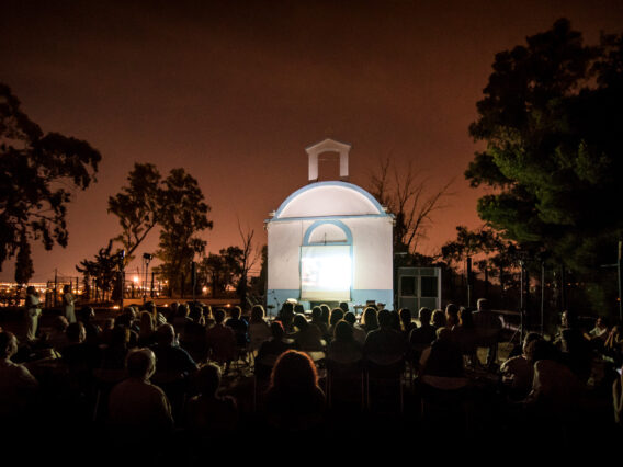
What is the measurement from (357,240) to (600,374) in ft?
27.6

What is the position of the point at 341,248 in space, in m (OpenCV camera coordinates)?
(1.06, 0.52, 14.74)

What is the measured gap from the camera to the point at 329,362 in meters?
4.88

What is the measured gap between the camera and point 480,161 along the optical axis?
15.4m

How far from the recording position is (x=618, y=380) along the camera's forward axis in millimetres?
3086

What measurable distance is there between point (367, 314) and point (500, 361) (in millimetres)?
3331

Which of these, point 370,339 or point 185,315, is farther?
point 185,315

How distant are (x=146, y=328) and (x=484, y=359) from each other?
21.7 feet

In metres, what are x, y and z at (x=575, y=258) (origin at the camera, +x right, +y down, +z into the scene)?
(6.48, 0.61, 10.40)

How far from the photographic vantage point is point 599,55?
14.1m

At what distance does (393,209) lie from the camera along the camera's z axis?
81.5 ft

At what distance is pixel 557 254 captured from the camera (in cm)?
1108

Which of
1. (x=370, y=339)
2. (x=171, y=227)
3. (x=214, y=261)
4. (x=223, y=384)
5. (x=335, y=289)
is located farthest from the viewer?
(x=214, y=261)

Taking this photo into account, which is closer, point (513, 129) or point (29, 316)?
point (29, 316)

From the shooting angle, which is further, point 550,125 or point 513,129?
point 513,129

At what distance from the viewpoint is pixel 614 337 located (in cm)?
562

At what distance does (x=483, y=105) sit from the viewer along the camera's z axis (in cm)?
1651

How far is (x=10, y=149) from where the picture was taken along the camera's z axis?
15811mm

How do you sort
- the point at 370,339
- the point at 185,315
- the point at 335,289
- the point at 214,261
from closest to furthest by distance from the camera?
the point at 370,339
the point at 185,315
the point at 335,289
the point at 214,261

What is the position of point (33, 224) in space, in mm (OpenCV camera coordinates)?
(-11113, -370, 16681)

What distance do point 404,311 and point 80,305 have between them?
16579 millimetres

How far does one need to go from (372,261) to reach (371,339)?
31.9ft

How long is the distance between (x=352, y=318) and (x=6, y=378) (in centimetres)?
495
